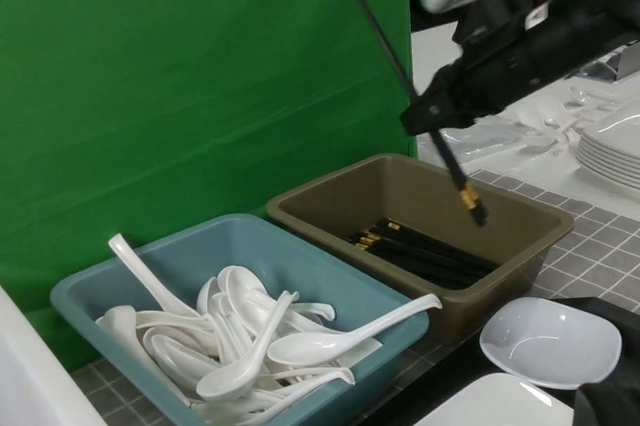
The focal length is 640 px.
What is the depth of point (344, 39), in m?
0.779
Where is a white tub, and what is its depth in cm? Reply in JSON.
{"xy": [2, 365], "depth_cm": 49.7}
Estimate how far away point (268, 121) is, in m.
0.741
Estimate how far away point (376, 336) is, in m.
0.593
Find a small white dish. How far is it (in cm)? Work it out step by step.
Location: (550, 343)
Edges: (486, 325), (616, 365)
Span in pixels = sqrt((616 - 486)^2 + (365 - 325)^2) = 136 px
Real span: about 13.2 cm
Distance = focal length * real span / span in pixels = 640 * 13.2 / 136 = 62.1 cm
